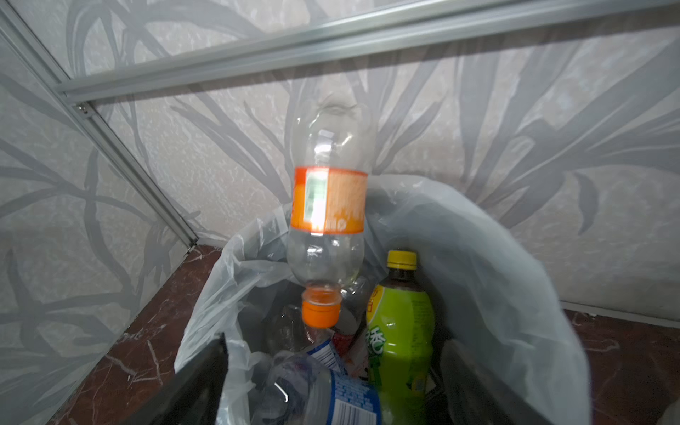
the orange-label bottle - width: 0.051 m
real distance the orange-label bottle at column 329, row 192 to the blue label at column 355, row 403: 0.144 m
